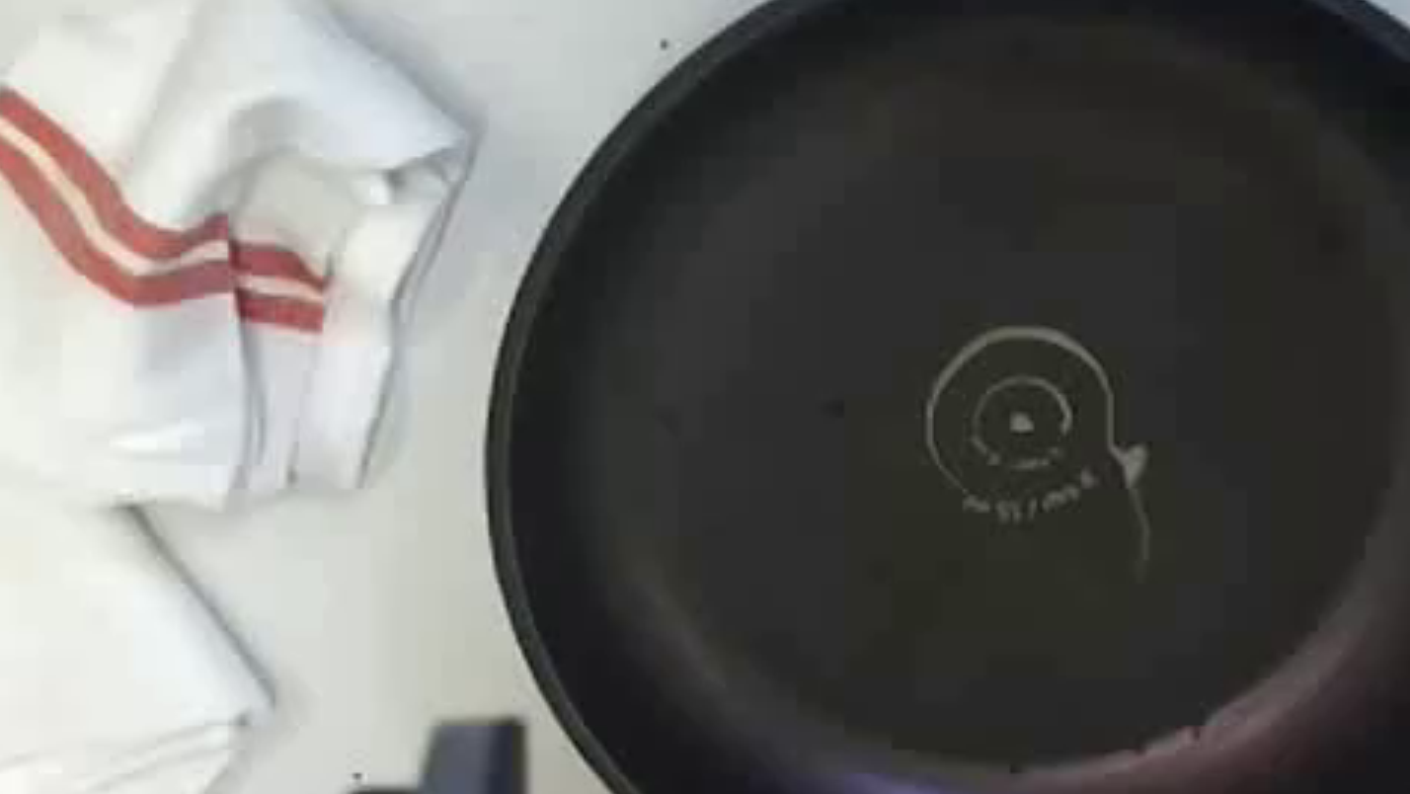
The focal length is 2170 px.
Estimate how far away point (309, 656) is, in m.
0.708
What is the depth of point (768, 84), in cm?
60.1
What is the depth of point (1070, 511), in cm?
66.8
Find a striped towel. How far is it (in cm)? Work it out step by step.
Pixel: (117, 297)
Opposite edges: (33, 465), (366, 45)
Span in pixels = √((366 − 33)² + (465 − 45)²) = 536 px
Physical span ≈ 15.4 cm
Distance from the camera = focal length × physical span / span in pixels = 2170 × 15.4 / 536 = 62.3 cm
